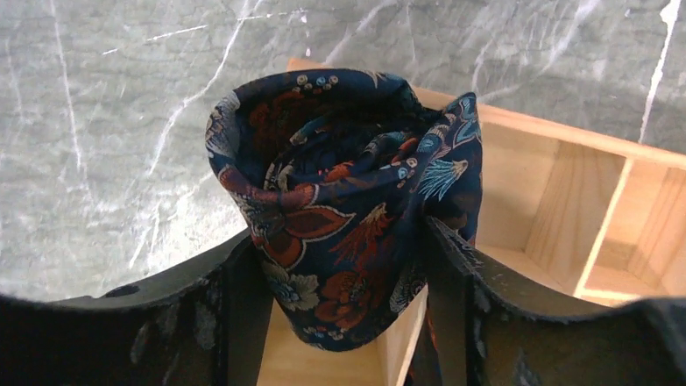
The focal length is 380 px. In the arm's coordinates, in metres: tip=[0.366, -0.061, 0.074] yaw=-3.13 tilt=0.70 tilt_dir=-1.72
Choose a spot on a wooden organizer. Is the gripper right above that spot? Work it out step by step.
Wooden organizer: pixel (610, 214)
Going straight down, the gripper lands at: (352, 222)
Error right in the picture ≈ 0.120 m
Error up in the picture ≈ -0.002 m
Picture right, in the arm's axes = (cos(yaw), sin(yaw)) = (cos(-3.13), sin(-3.13)) = (-1.000, -0.012)
Picture up, in the arm's axes = (-sin(yaw), cos(yaw)) = (0.012, -1.000)
Move = error right × picture right + error up × picture up = 0.120 × (-1.000, -0.012) + (-0.002) × (0.012, -1.000) = (-0.120, 0.001) m
Goal = tip + move = (0.366, -0.061) + (-0.120, 0.001) = (0.246, -0.060) m
Distance to move = √((-0.120)² + 0.001²) = 0.120 m
Lined up (within 0.02 m)? 0.120 ≥ 0.02, so no
